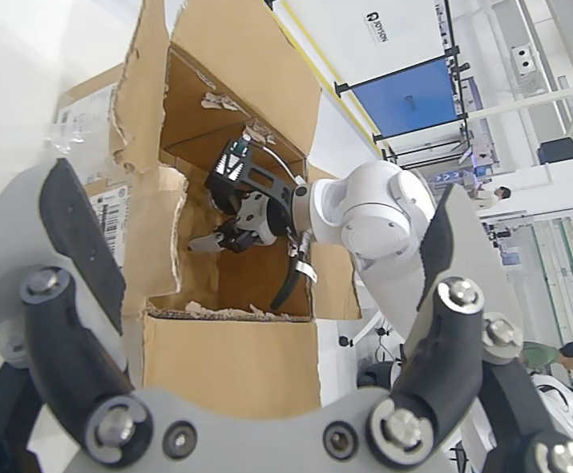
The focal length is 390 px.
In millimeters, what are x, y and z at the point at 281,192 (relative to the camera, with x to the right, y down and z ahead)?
(-5, -52, 458)

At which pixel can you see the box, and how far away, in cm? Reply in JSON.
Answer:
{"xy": [228, 363], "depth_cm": 33.4}

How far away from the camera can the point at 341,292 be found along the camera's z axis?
59.3 cm

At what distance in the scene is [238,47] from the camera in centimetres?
38.3

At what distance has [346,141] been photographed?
3793mm

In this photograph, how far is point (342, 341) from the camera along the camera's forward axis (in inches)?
110.75

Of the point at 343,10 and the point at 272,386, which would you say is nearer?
the point at 272,386

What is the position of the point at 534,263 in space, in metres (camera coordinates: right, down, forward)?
(3.718, 0.402, 6.017)

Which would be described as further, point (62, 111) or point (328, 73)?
point (328, 73)

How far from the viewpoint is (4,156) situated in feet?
1.078

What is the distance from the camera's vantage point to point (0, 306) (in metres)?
0.083

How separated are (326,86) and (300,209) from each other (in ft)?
10.723

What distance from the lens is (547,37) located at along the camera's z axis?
5117mm

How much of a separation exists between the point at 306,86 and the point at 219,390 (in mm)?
406

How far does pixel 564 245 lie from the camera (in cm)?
590.9

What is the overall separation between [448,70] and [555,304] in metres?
4.246

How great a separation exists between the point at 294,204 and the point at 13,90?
323mm

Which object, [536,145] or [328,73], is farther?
[536,145]
